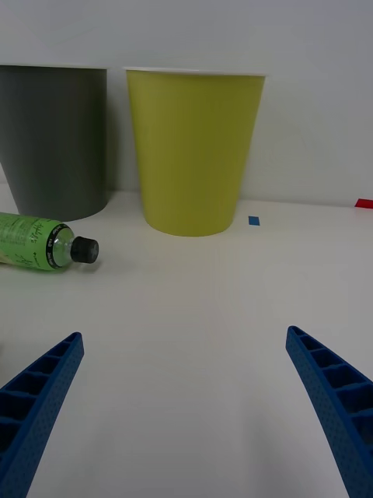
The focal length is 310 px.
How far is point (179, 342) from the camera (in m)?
0.30
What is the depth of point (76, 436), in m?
0.22
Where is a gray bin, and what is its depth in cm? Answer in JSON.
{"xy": [52, 137], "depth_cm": 43.3}
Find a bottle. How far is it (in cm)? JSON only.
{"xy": [21, 241], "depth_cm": 35.3}
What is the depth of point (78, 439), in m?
0.21
